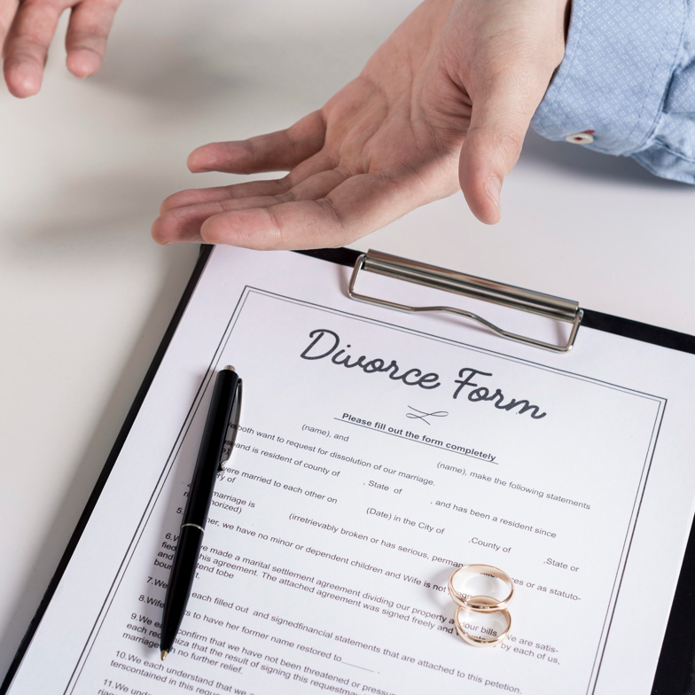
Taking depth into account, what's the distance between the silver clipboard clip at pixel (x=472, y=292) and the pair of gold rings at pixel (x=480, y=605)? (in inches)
5 inches
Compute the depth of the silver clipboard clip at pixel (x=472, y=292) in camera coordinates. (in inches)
19 inches
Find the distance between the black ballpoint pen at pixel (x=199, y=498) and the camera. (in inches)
17 inches
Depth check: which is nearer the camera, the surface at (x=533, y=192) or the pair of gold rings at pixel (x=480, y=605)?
the pair of gold rings at pixel (x=480, y=605)
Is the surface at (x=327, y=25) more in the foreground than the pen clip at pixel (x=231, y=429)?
no
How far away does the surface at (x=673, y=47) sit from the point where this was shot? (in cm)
53 centimeters
